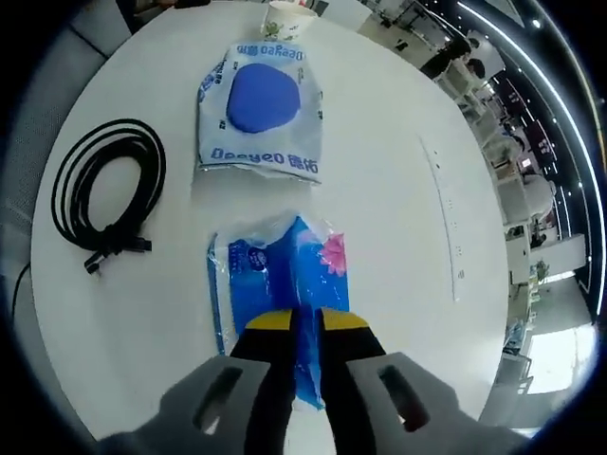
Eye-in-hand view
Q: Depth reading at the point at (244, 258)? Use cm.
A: 13.3 centimeters.
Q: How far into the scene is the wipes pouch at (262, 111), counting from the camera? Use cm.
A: 16.4 centimeters.
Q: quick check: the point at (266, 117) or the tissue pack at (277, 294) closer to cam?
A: The tissue pack at (277, 294).
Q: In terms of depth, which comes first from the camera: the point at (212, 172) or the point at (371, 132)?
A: The point at (212, 172).
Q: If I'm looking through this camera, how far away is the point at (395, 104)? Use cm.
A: 30.2 centimeters.
